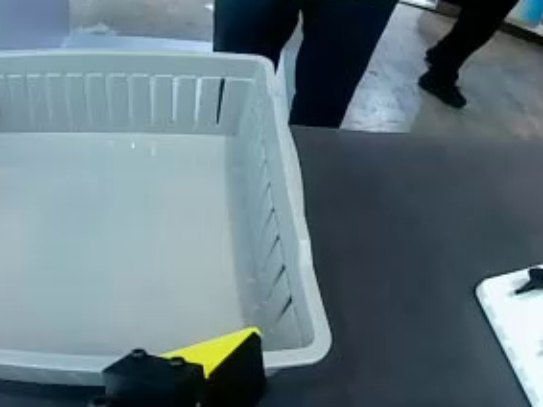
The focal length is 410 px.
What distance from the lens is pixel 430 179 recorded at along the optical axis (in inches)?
14.41

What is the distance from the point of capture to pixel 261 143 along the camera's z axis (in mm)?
284

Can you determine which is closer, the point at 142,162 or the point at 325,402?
the point at 325,402

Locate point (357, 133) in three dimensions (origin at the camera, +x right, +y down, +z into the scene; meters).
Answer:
(0.084, -0.069, 0.387)

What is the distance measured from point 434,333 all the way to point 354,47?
1.961 ft

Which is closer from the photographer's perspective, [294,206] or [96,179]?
[294,206]

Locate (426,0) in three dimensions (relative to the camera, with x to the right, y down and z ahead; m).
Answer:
(1.053, -1.506, 2.546)

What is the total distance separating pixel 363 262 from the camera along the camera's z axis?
11.48 inches

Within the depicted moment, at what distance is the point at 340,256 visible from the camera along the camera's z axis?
0.292 m

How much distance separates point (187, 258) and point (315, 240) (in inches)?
3.74

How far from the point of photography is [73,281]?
243mm

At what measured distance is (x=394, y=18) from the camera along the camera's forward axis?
2.374 meters

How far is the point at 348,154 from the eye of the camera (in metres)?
0.365

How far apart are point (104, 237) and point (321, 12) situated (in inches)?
22.77

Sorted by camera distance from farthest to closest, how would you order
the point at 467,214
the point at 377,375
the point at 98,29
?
1. the point at 98,29
2. the point at 467,214
3. the point at 377,375

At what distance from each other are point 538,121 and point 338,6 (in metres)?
1.871

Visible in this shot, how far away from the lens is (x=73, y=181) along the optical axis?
29.0 centimetres

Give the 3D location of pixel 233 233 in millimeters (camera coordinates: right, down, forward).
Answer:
(-29, 22, 298)

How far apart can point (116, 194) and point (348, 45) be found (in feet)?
1.851

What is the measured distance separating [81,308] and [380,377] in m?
0.195

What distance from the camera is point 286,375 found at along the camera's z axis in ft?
0.752

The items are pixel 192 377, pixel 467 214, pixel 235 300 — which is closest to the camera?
pixel 192 377

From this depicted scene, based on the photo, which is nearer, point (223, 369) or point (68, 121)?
point (223, 369)
